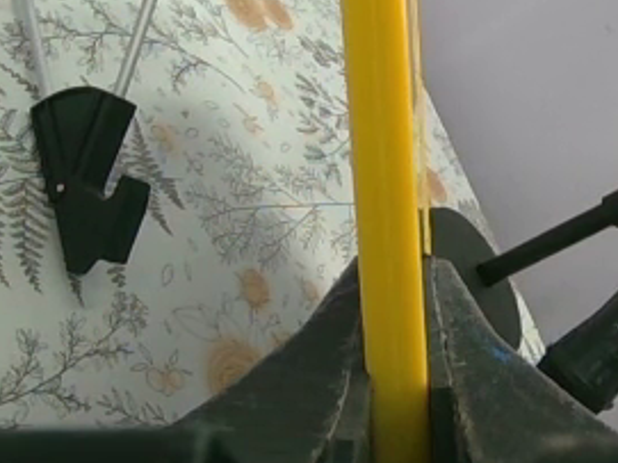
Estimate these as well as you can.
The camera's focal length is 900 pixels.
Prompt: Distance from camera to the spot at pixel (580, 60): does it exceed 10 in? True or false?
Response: True

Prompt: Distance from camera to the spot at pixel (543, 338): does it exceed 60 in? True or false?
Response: False

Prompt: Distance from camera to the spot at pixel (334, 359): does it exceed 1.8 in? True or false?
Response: True

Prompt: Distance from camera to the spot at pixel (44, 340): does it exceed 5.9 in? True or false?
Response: True

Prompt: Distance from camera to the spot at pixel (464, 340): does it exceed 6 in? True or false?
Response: False

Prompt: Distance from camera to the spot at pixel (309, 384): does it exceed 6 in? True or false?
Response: False

